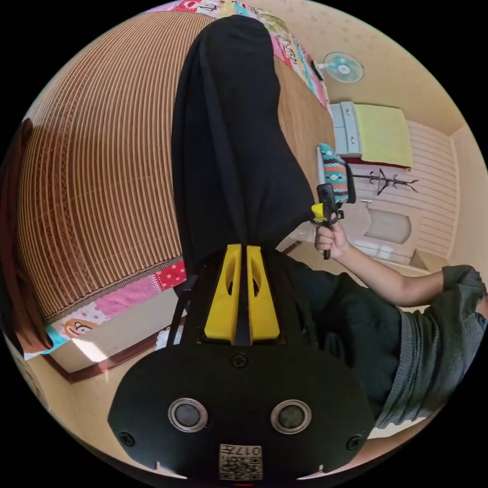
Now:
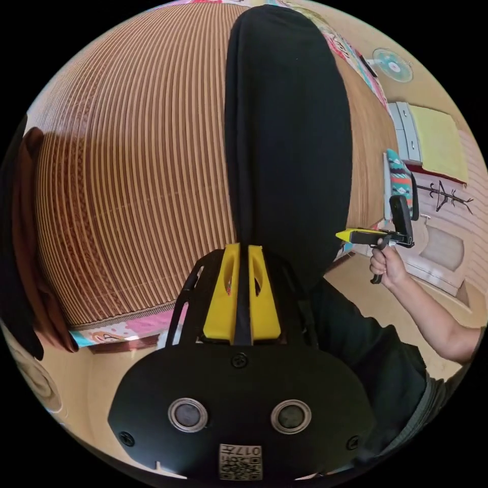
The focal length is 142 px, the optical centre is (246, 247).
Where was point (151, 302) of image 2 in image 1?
[118, 275]
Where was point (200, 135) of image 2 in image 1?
[158, 138]
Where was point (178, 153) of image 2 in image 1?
[141, 151]
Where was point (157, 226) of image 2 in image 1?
[124, 205]
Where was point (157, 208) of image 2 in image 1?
[125, 191]
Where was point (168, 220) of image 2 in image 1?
[132, 200]
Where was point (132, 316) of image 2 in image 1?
[101, 293]
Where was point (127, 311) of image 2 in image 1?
[96, 287]
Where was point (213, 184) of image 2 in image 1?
[166, 173]
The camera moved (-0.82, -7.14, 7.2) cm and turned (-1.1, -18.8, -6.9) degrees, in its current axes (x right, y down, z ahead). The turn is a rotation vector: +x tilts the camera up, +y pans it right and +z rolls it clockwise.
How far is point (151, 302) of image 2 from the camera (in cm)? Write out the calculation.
Same point in image 1: (118, 275)
Lens distortion: too large to triangulate
Depth ≈ 20.5 cm
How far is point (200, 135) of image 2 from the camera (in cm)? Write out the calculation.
Same point in image 1: (158, 138)
Lens distortion: too large to triangulate
Depth ≈ 16.0 cm
